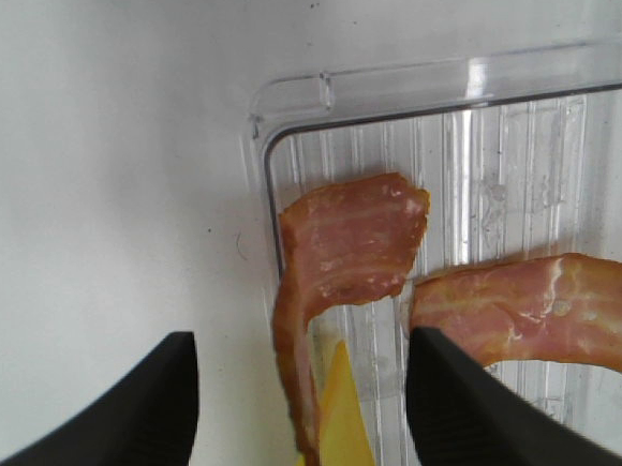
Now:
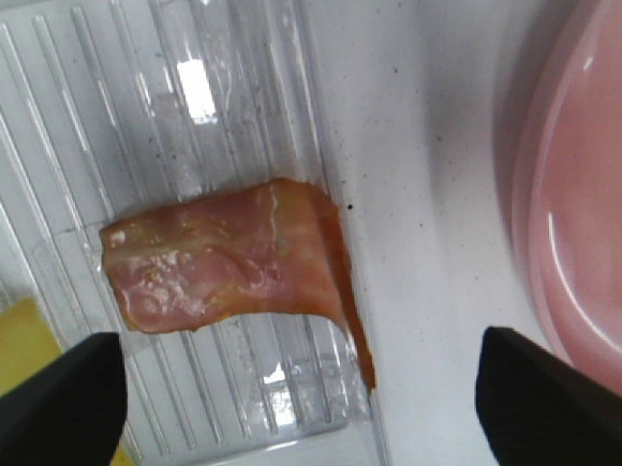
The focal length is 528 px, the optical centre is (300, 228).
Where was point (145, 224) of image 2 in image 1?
[450, 282]
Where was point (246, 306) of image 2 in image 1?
[512, 354]
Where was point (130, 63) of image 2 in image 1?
[473, 157]
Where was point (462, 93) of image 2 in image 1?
out of view
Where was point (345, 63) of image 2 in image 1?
out of view
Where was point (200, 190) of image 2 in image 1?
[495, 257]
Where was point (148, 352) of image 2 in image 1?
hidden
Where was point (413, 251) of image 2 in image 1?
out of view
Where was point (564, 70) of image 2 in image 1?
out of view
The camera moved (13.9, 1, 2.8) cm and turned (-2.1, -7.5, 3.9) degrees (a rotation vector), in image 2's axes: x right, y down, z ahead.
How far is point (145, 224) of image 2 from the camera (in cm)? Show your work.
Match in image 1: (450, 282)
Lens distortion: small
Without the rotation = (450, 282) rotated by (2.1, 7.5, -3.9) degrees = (530, 251)
Disparity in x = 530 - 145 = 385 px
Pixels from centre = 530 - 300 = 230 px
Depth = (focal length × move right - pixels from centre × move ahead) / disparity = (528 × 13.9 - 230 × 2.8) / 385 = (7339.2 - 644) / 385 = 6695.2 / 385 = 17.4 cm
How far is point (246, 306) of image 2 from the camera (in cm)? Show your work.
Match in image 1: (512, 354)
Lens distortion: small
Without the rotation = (512, 354) rotated by (2.1, 7.5, -3.9) degrees = (603, 323)
Disparity in x = 603 - 246 = 357 px
Pixels from centre = 603 - 300 = 303 px
Depth = (focal length × move right - pixels from centre × move ahead) / disparity = (528 × 13.9 - 303 × 2.8) / 357 = (7339.2 - 848.4) / 357 = 6490.8 / 357 = 18.2 cm
